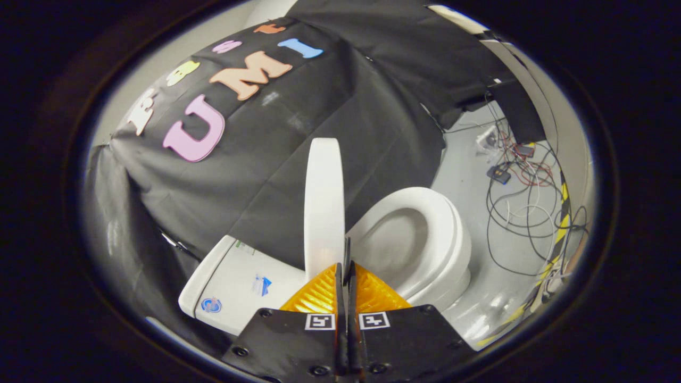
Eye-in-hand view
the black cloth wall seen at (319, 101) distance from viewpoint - 0.678 m
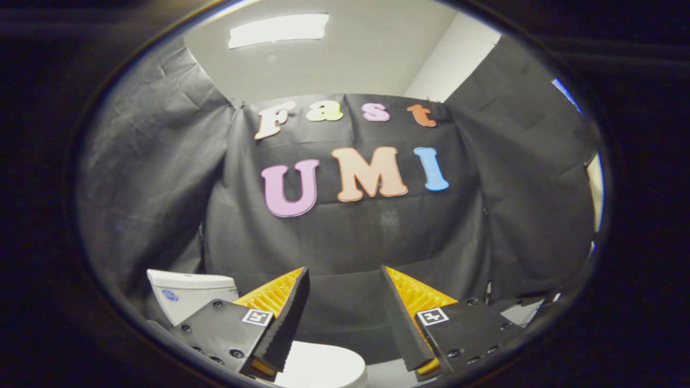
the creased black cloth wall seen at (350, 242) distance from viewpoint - 0.722 m
